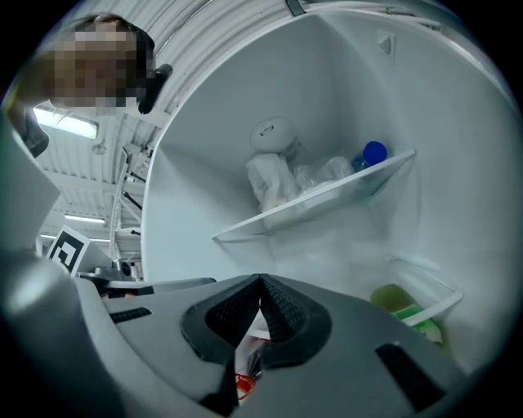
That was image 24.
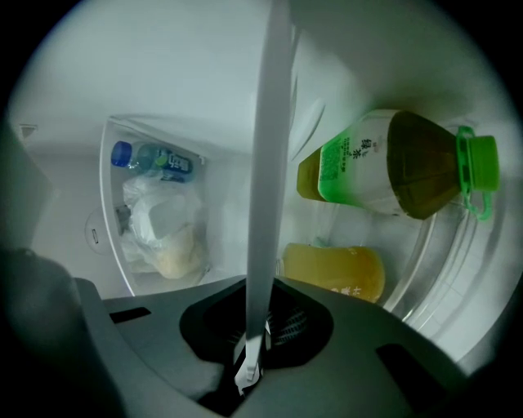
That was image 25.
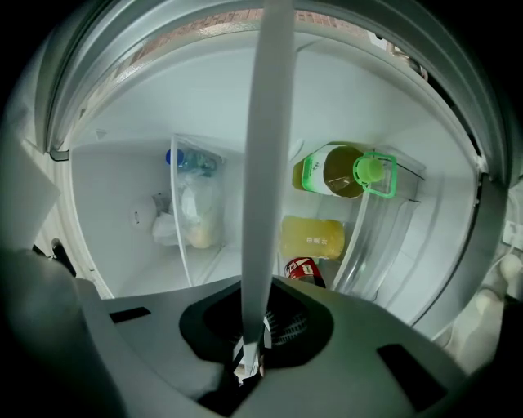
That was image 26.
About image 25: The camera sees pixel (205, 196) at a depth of 37.9 cm.
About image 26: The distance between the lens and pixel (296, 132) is 18.0 cm.
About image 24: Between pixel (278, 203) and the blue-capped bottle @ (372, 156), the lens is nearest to the blue-capped bottle @ (372, 156).
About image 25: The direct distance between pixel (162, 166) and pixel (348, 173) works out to 29.1 cm.
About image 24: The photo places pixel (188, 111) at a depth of 19.1 cm.
